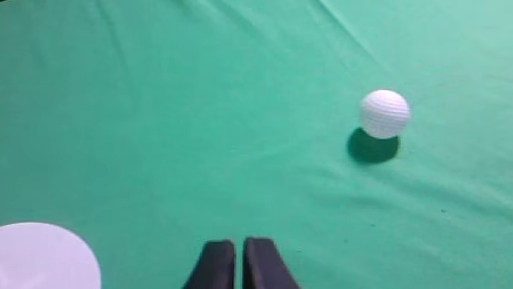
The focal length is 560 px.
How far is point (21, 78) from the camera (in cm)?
56.7
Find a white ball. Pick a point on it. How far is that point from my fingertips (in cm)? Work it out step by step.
Where the fingertips would meet: pixel (241, 283), depth ~ 12.0 cm
White ball: pixel (384, 109), depth ~ 44.5 cm
Ahead = object depth - fingertip depth = 44.5 - 12.0 = 32.5 cm
Right of the fingertips ~ 11.9 cm
Down from the fingertips ~ -5.3 cm
Straight-line distance = sqrt(ahead**2 + right**2 + down**2) = sqrt(32.5**2 + 11.9**2 + (-5.3)**2) = 35.0 cm
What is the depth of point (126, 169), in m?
0.471
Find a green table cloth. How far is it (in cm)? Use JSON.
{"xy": [158, 107], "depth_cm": 52.1}
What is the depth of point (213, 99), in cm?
52.2
